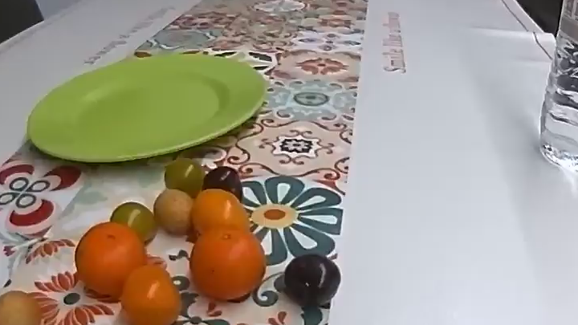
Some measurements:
Sweeping your eyes across from the left edge, would the green plate seen at (x=164, y=103) be seen before or after the midpoint?
A: after B: before
B
After the wrist spins the camera 180 degrees about its viewing axis, where does the green plate seen at (x=164, y=103) appear, left or right?
A: right B: left
A
